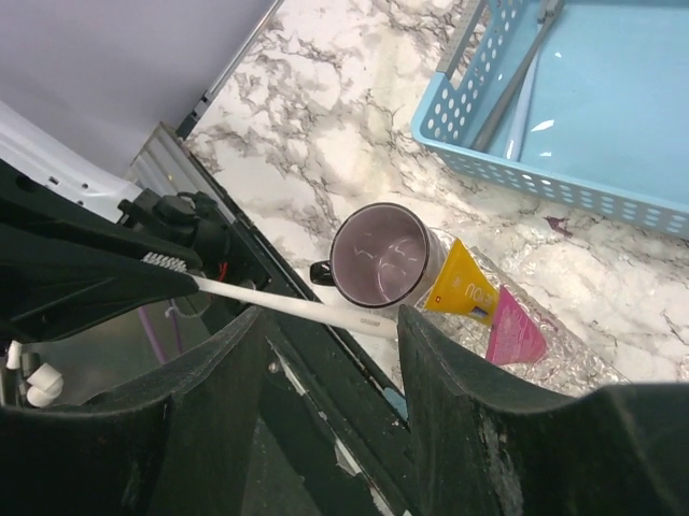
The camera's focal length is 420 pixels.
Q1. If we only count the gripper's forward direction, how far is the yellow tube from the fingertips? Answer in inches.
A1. 3.1 inches

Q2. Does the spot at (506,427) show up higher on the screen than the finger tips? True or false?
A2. false

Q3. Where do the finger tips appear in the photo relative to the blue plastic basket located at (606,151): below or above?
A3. below

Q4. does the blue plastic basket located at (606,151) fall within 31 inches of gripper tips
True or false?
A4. true

